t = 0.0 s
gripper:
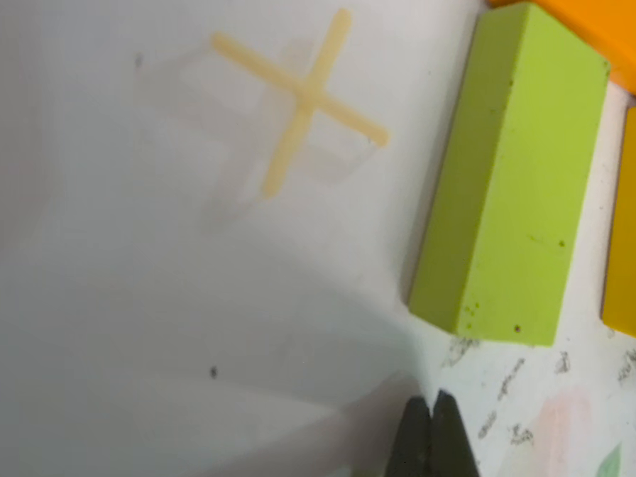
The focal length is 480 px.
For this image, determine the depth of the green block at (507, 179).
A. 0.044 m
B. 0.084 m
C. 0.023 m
B.
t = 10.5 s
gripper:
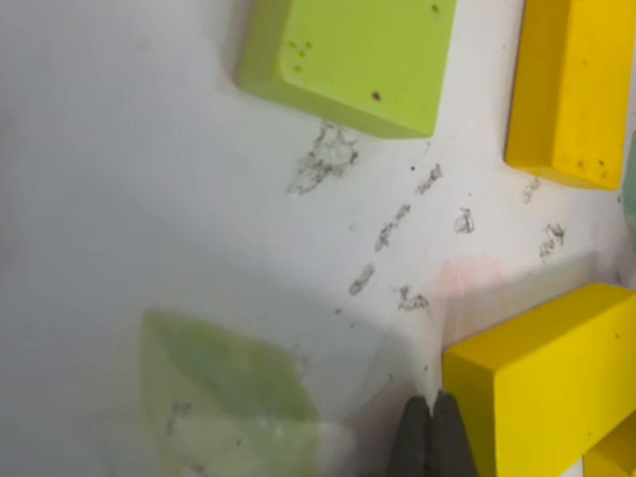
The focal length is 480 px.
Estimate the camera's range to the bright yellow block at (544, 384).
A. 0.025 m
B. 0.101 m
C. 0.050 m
B.
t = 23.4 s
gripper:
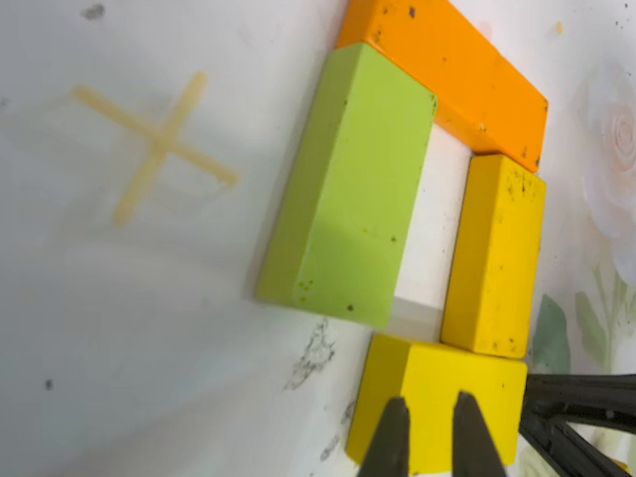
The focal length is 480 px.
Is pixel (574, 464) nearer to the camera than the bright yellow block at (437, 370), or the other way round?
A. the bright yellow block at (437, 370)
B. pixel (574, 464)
A.
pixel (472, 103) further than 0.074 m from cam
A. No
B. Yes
B.
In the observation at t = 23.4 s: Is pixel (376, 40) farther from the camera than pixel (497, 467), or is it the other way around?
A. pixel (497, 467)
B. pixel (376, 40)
B.
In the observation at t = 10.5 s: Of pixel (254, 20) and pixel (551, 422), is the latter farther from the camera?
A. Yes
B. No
A.
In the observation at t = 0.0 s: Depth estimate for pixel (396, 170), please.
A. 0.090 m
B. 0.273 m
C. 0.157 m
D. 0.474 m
A.
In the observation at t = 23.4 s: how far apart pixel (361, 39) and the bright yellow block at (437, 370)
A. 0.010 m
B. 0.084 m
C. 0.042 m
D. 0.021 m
B.
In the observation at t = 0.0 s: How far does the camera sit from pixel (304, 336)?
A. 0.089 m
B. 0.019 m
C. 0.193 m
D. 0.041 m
A.
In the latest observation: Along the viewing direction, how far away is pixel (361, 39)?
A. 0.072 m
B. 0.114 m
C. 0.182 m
B.
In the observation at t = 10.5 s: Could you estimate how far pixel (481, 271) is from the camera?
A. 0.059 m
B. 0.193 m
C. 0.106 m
C.
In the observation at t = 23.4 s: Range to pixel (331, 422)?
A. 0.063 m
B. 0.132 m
B.
